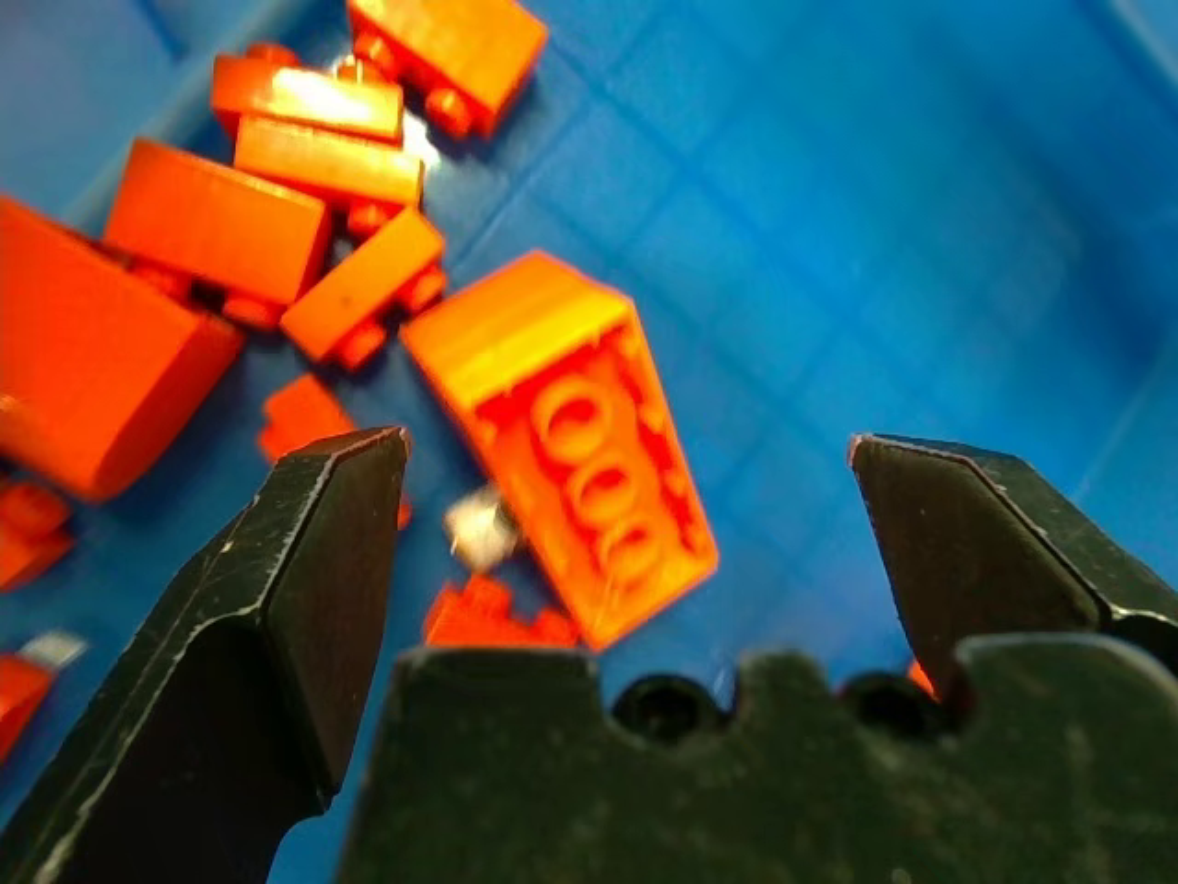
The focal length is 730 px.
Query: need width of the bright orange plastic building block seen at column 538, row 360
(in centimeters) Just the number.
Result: 3.3
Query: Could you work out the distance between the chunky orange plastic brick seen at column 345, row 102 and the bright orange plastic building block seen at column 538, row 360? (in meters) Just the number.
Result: 0.059
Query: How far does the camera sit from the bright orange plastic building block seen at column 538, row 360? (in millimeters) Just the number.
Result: 117
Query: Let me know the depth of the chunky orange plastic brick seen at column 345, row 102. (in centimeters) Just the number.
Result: 12.6
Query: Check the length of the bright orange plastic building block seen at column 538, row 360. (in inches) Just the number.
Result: 2.9
